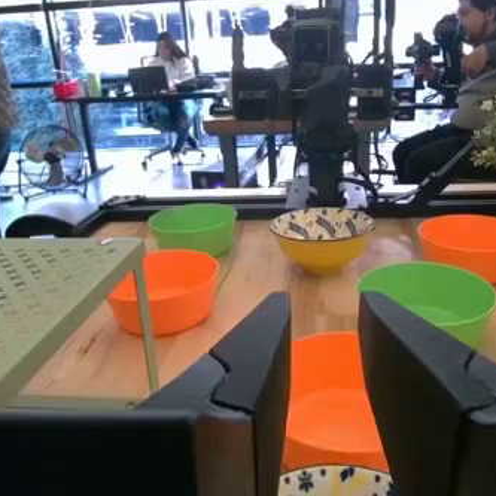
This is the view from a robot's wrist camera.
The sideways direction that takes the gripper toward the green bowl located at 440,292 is right.
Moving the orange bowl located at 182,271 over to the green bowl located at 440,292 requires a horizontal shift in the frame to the right.
